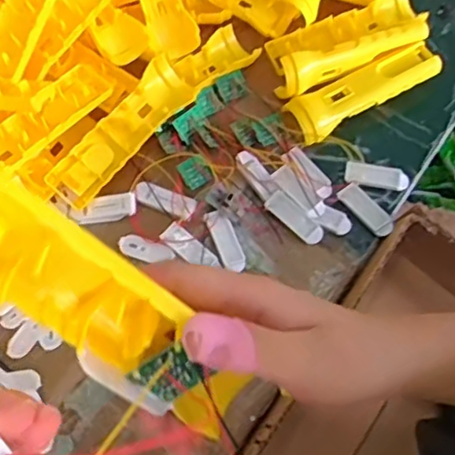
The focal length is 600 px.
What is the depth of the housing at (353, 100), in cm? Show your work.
Edge pixels: (298, 125), (437, 55)
Physical size ≈ 15.5 cm
Apparent size = √((437 - 298)² + (125 - 55)²) = 156 px
Depth = focal length · physical size / apparent size = 600 · 15.5 / 156 = 59.6 cm
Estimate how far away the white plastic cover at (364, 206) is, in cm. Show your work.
Edge pixels: (343, 187), (390, 233)
Physical size ≈ 6.0 cm
Apparent size = √((390 - 343)² + (233 - 187)²) = 66 px
Depth = focal length · physical size / apparent size = 600 · 6.0 / 66 = 54.5 cm
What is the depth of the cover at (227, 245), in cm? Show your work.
Edge pixels: (213, 211), (238, 272)
Physical size ≈ 5.8 cm
Apparent size = √((238 - 213)² + (272 - 211)²) = 66 px
Depth = focal length · physical size / apparent size = 600 · 5.8 / 66 = 52.7 cm
